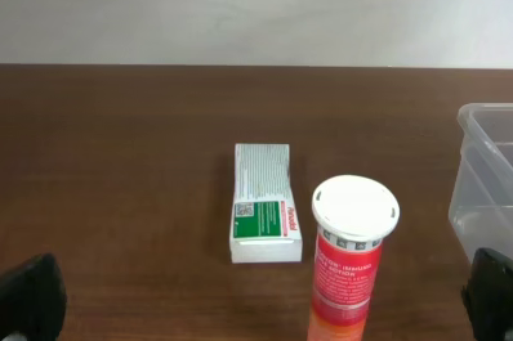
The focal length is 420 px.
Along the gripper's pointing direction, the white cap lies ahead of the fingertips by 6.3cm.
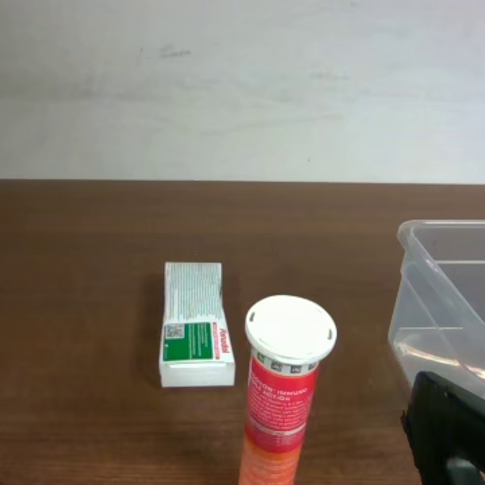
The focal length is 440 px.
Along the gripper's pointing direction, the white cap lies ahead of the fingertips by 6.1cm.
